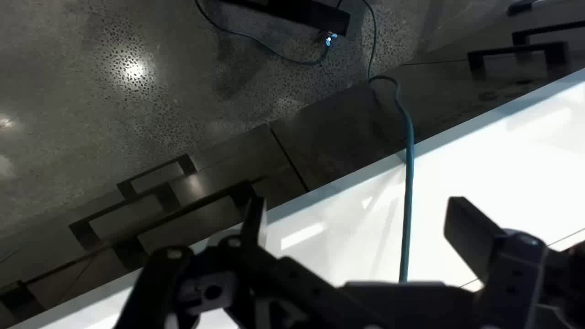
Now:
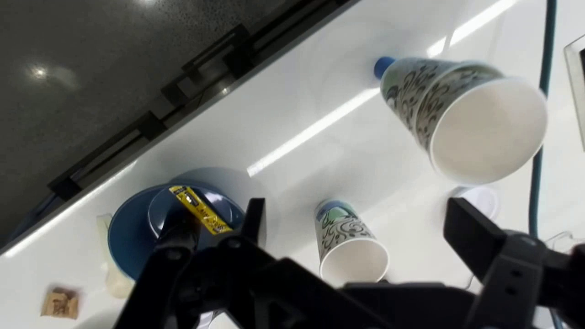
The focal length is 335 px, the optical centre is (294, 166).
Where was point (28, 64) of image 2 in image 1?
out of view
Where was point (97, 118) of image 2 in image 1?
[23, 208]
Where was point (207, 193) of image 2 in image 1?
out of view
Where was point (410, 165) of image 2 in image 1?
out of view
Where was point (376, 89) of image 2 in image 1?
hidden
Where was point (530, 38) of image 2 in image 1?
hidden
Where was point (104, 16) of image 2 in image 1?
[58, 116]
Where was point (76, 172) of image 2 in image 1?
out of view
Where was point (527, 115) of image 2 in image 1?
out of view
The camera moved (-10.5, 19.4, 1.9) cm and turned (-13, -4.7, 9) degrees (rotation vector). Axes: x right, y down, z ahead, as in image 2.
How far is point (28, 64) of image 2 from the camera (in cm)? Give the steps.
In image 1: out of view, so can't triangulate
Depth by eye ≈ 116.1 cm
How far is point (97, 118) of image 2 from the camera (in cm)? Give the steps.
In image 1: (23, 208)
Lens distortion: small
Without the rotation = (23, 208) rotated by (13, 4.7, -9) degrees = (73, 169)
Parallax in y = 169 - 118 = 51 px
Pixels from centre = 169 - 166 = 3 px
Depth = (focal length × move down - pixels from centre × move ahead) / parallax = (335 × 19.4 - 3 × 1.9) / 51 = (6499 - 5.7) / 51 = 6493.3 / 51 = 127.3 cm
